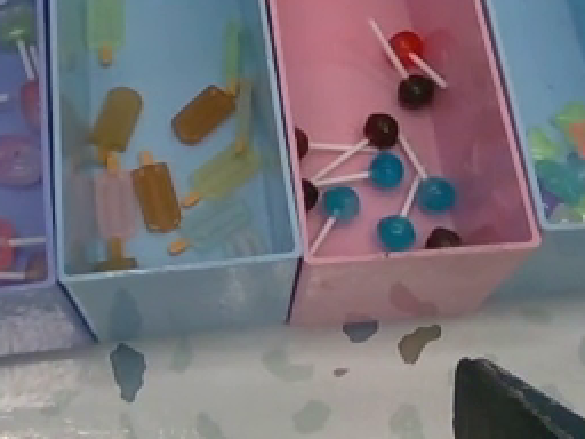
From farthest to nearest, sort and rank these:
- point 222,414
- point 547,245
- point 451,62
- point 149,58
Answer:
point 149,58, point 451,62, point 222,414, point 547,245

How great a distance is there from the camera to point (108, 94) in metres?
0.364

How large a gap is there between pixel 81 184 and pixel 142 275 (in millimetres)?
64

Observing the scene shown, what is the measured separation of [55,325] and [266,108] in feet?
0.340

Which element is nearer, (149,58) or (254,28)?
(254,28)

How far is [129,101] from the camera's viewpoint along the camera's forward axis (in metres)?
0.364

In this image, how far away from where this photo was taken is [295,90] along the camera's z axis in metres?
0.373

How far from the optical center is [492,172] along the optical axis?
0.309 meters

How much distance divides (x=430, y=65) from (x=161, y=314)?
15.0 centimetres

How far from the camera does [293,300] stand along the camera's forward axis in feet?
0.998

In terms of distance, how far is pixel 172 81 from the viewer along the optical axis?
37.0 centimetres

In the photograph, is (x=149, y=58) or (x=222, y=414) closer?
(x=222, y=414)

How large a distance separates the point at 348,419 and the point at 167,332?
0.073 m

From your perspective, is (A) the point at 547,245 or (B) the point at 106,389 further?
(B) the point at 106,389

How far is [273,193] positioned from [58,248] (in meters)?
0.081

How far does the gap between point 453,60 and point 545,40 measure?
7.6 centimetres

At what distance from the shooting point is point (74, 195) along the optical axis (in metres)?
0.294

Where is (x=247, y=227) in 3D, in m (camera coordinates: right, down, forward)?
(-0.018, 0.003, 0.345)

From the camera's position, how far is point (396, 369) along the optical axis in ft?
1.087

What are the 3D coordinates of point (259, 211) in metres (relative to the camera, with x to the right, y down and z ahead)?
(-0.013, -0.003, 0.347)

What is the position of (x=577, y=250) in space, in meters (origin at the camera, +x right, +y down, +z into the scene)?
(0.094, 0.010, 0.299)

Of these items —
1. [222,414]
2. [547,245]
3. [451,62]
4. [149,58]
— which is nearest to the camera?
[547,245]

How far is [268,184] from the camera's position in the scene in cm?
32.6
